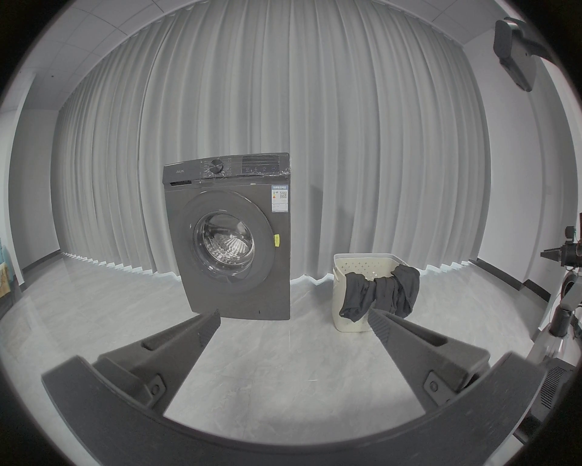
[INFO] the point at (x=410, y=229) distance from viewpoint: 1109 millimetres
[INFO] the point at (x=328, y=247) distance from viewpoint: 1188 millimetres
[INFO] the point at (x=206, y=132) distance from viewpoint: 913 millimetres
